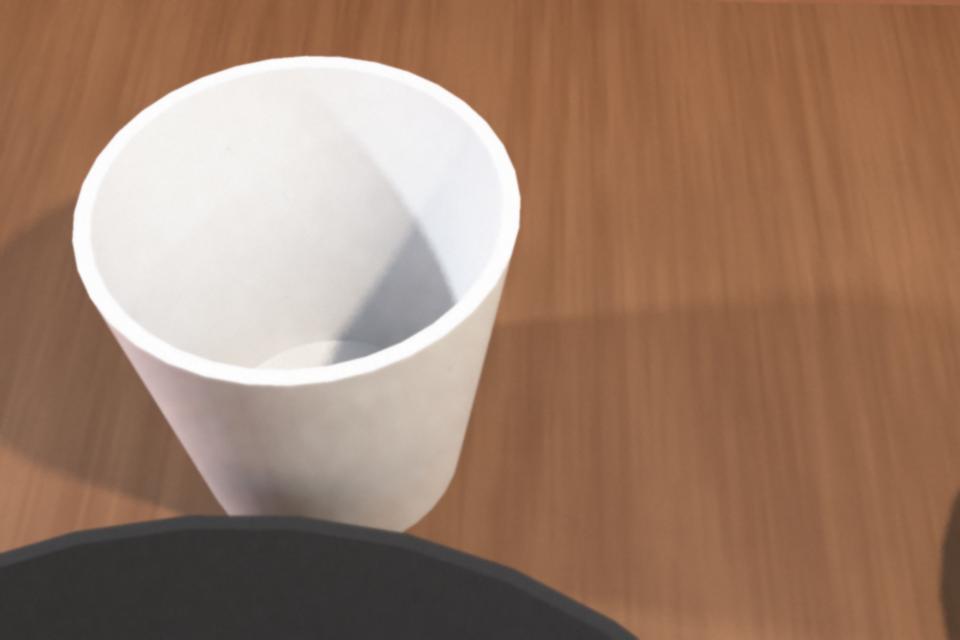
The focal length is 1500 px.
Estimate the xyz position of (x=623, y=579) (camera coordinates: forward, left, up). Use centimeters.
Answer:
(32.4, -3.1, -5.6)

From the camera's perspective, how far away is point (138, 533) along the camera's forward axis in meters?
0.280

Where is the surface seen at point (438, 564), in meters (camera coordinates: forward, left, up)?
(0.277, 0.008, -0.045)

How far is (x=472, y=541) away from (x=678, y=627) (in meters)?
0.048

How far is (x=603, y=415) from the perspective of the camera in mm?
351

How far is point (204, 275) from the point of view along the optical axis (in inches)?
12.96

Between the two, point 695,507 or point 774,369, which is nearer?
point 695,507

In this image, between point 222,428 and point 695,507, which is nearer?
point 222,428

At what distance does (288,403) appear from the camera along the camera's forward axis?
26.5 centimetres

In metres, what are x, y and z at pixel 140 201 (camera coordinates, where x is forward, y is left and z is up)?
(0.304, 0.069, 0.024)

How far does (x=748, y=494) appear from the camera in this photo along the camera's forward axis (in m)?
0.337

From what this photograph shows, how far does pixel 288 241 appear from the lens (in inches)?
13.32

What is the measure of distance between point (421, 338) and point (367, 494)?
53mm

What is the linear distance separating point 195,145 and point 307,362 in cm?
6.7

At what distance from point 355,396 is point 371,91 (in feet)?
0.247

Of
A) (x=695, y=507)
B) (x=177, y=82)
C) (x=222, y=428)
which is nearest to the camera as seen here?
(x=222, y=428)

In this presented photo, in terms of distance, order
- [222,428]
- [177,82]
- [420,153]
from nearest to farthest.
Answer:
[222,428] < [420,153] < [177,82]

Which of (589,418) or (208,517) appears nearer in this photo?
(208,517)

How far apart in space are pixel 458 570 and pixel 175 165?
0.103 metres

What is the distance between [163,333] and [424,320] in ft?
0.199

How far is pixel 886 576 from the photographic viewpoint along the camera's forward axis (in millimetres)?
324

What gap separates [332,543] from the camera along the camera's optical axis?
280mm

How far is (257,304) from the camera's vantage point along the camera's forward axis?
0.345 metres
